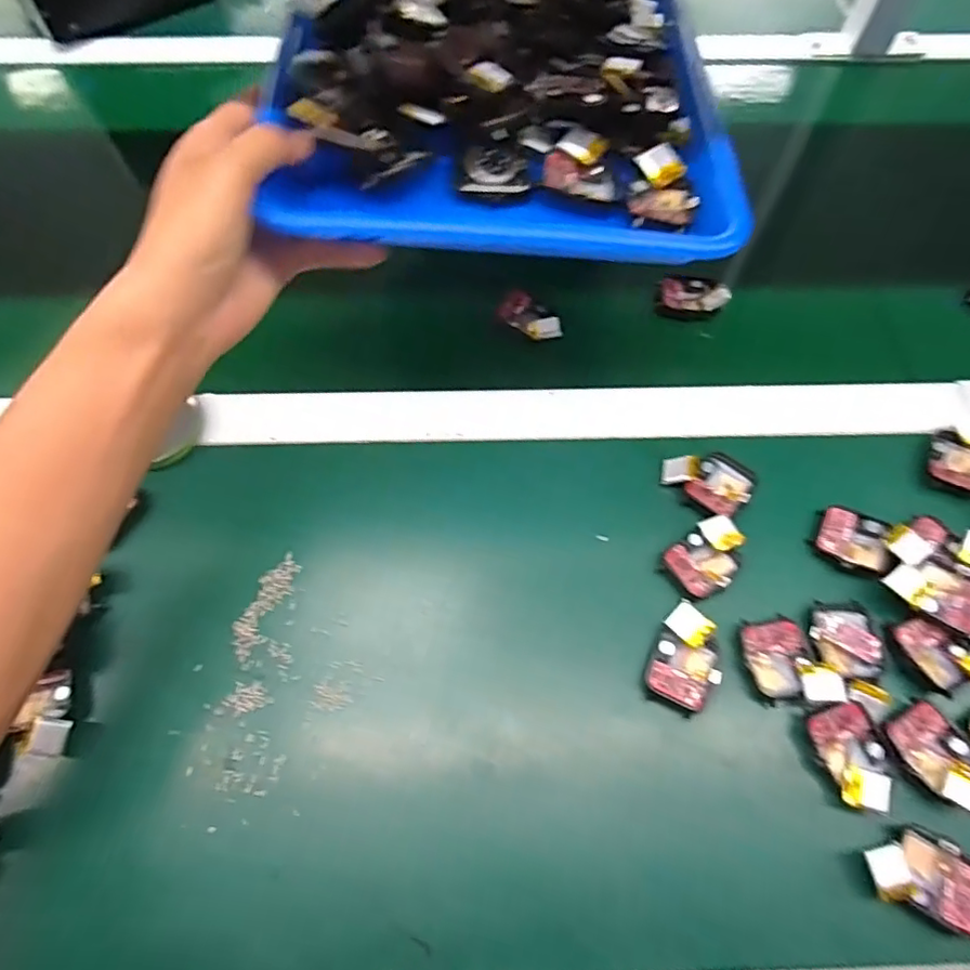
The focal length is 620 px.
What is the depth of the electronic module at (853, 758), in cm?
32.9
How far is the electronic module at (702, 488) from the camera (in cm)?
40.6
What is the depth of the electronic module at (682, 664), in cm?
35.4
